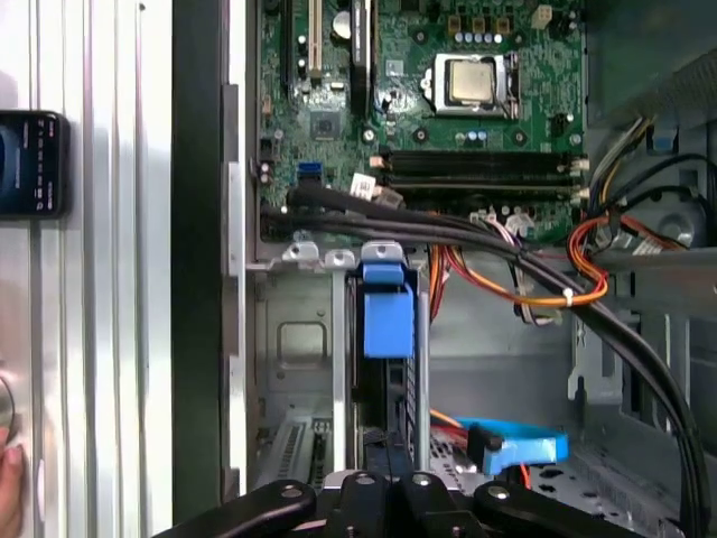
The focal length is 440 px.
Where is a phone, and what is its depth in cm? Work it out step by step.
Position in the image: (28, 163)
Endpoints: (35, 111), (35, 216)
Size in pixels = 216 − 111 = 105 px
True size ≈ 7.7 cm
Depth = focal length × true size / size in pixels = 440 × 7.7 / 105 = 32.3 cm
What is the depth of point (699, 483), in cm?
20.8
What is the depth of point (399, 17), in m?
0.330
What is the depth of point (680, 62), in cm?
24.9
